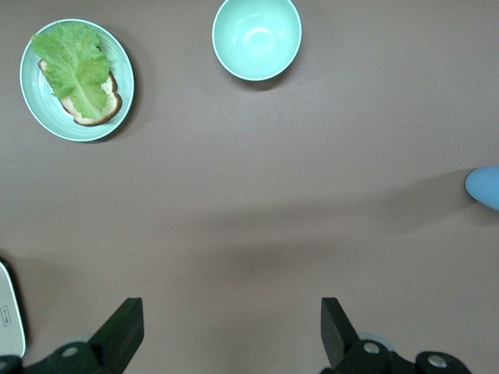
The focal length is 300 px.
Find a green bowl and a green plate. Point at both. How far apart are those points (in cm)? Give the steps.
Green bowl: at (257, 33), depth ≈ 48.6 cm
Green plate: at (44, 105), depth ≈ 52.5 cm
Gap in the image plane ≈ 38.8 cm
Depth gap = 52.5 - 48.6 = 3.9 cm
Distance = √(gap in the image plane² + depth gap²) = √(38.8² + 3.9²) = 39.0 cm
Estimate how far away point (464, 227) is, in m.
0.523
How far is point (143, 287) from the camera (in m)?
0.581
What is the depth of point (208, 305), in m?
0.578
